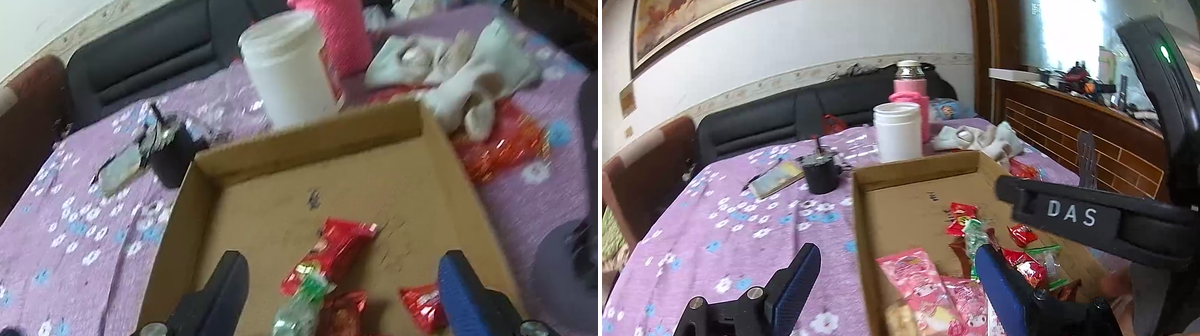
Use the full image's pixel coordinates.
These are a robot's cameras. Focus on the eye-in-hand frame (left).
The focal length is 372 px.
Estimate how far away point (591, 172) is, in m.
0.130
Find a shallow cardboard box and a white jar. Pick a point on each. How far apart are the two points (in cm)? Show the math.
Shallow cardboard box: at (202, 168), depth ≈ 31.9 cm
White jar: at (290, 71), depth ≈ 34.5 cm
Offset across the image ≈ 12.0 cm
Depth offset = 34.5 - 31.9 = 2.6 cm
Straight-line distance = √(offset across the image² + depth offset²) = √(12.0² + 2.6²) = 12.3 cm
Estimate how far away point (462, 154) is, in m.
0.280
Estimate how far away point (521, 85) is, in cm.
31.1
